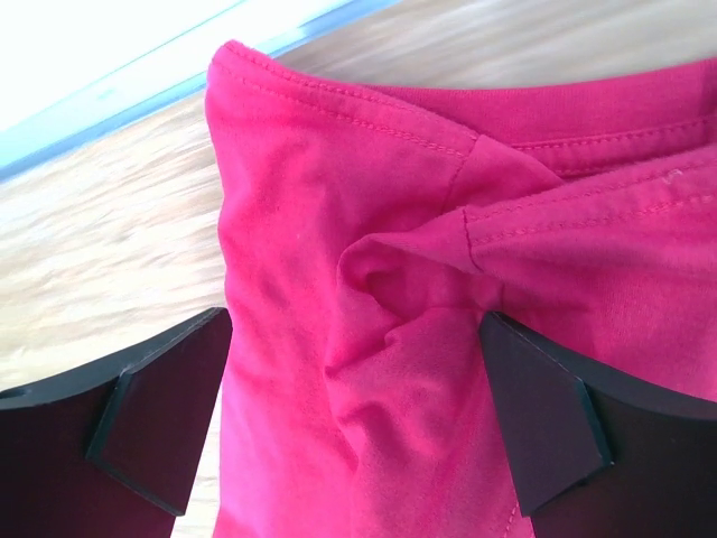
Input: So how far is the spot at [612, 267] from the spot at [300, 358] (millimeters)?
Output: About 108mm apart.
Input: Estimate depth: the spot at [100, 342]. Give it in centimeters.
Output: It's roughly 23.4cm from the lens.
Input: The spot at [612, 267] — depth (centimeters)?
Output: Approximately 12.3cm.
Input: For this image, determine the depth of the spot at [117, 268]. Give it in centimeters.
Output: Roughly 22.3cm from the viewpoint.
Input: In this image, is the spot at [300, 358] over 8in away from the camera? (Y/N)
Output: N
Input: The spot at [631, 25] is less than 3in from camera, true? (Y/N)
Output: N
